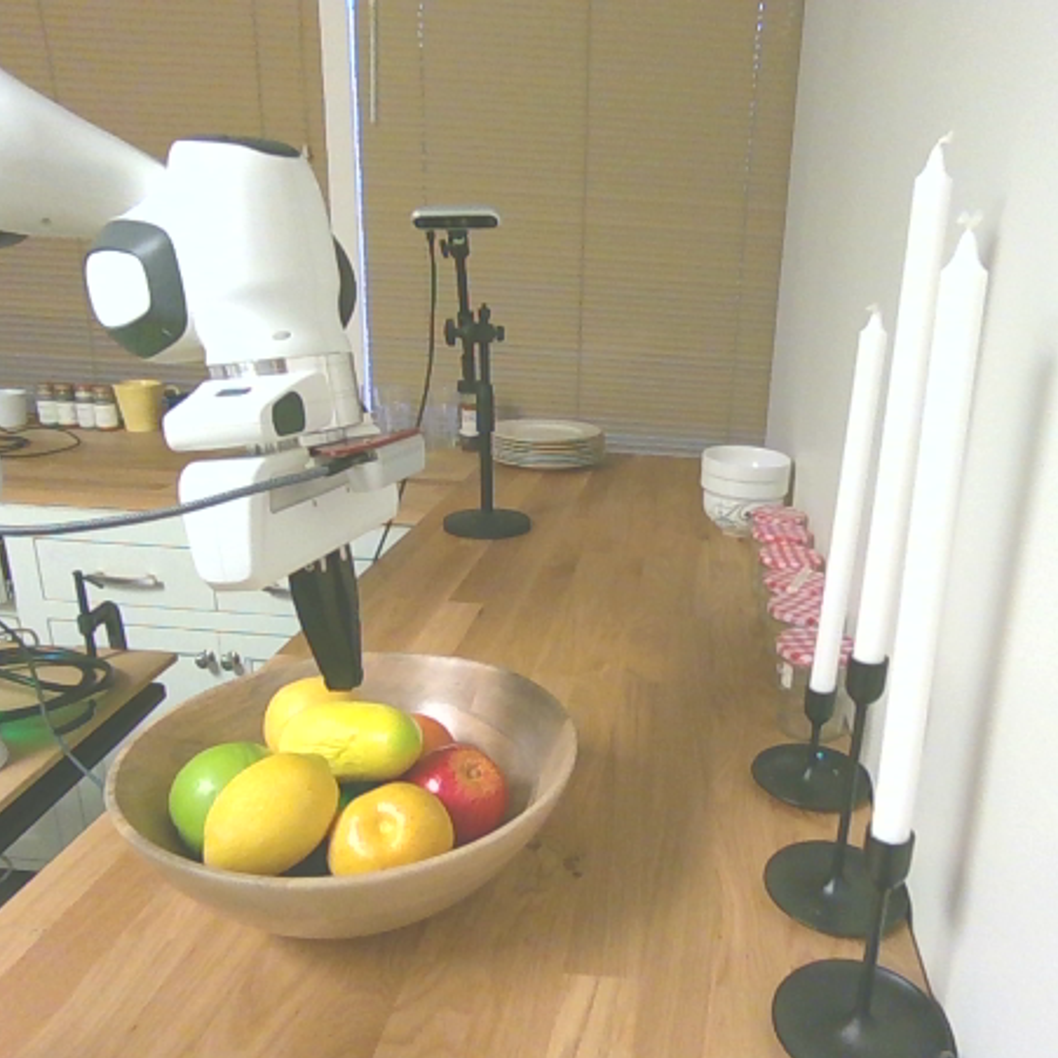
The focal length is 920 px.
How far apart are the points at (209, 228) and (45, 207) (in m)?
0.261
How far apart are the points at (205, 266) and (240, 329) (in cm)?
3.9
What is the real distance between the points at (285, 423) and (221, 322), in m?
0.076
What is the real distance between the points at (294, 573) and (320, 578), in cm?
1.6
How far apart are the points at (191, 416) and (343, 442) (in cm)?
9.9
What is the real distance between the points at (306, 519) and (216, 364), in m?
0.104
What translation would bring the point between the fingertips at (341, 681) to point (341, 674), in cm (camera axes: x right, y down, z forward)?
0.4, -0.6, -1.2
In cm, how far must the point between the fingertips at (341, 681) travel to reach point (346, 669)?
1.9
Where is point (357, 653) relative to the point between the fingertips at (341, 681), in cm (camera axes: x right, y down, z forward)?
1.1, -1.9, 0.0
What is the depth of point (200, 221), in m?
0.522
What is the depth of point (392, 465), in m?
0.673
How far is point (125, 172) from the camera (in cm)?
69.1
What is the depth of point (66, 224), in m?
0.698
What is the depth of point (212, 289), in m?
0.532
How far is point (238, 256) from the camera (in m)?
0.522
